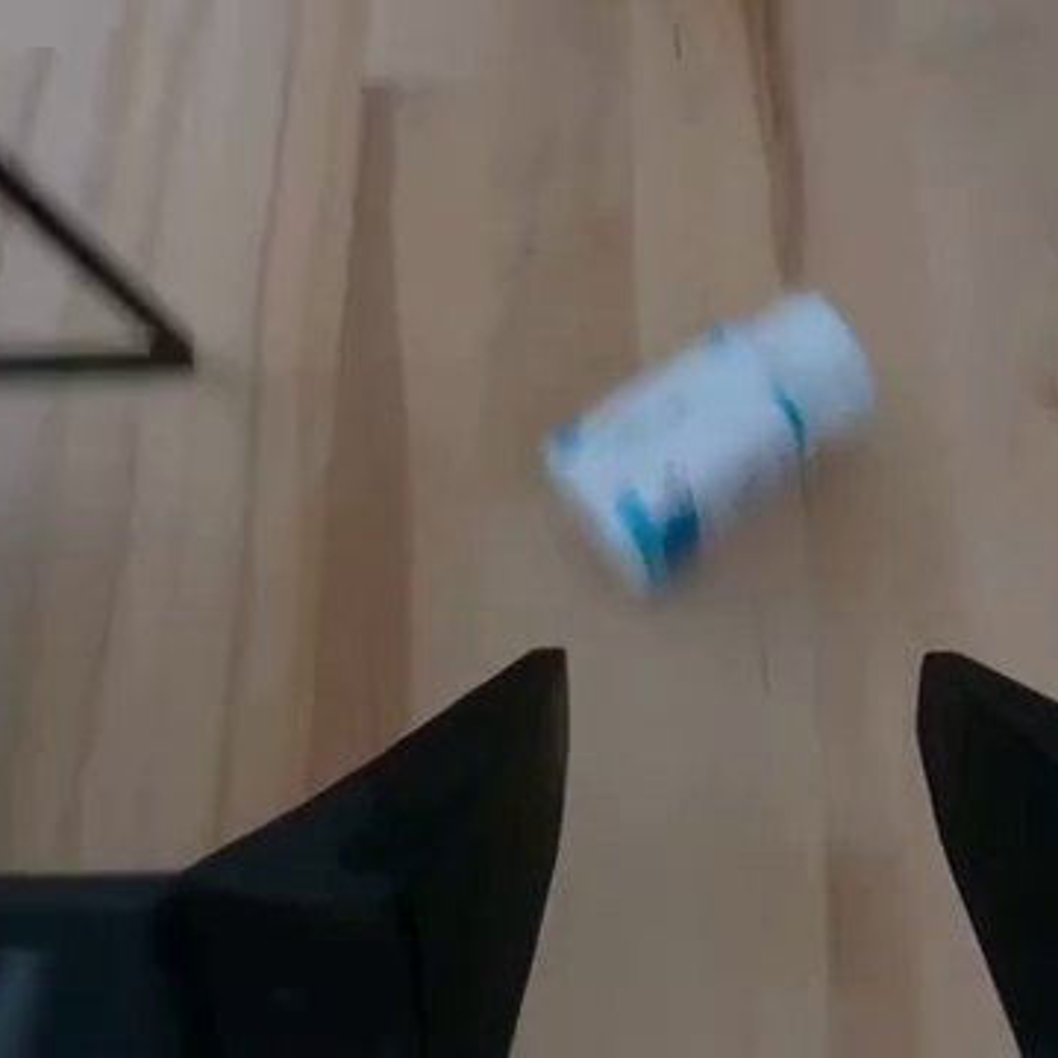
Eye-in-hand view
I'd like to know the width of the white bottle. (in meters) -> 0.041 metres
Give me the direct distance from the white cap at (806, 342) to the white bottle at (671, 459). (in meters) -> 0.048 metres
Estimate the camera's range to the white cap at (806, 342). (in meters) -> 0.239 metres
What is the longest dimension of the white bottle in meters? -> 0.084 metres
